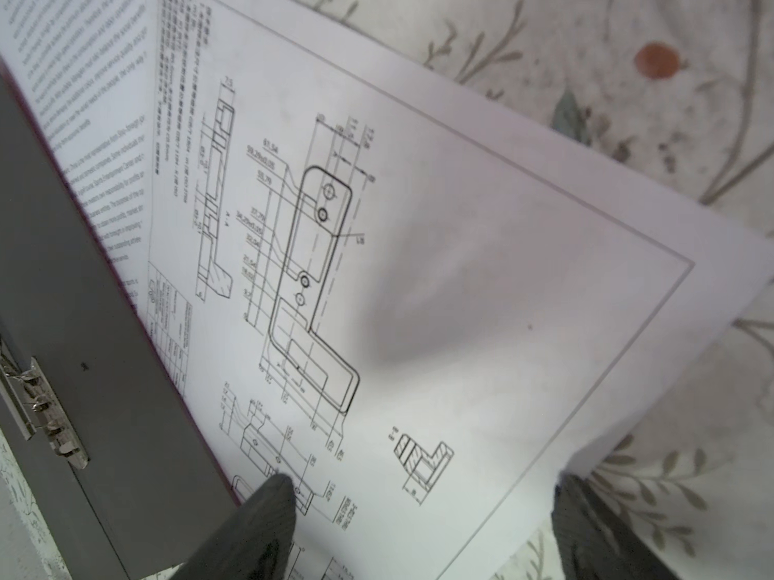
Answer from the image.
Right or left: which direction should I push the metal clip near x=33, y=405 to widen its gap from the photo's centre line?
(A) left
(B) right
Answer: (A) left
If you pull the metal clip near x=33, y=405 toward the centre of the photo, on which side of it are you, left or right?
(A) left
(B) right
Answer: (B) right
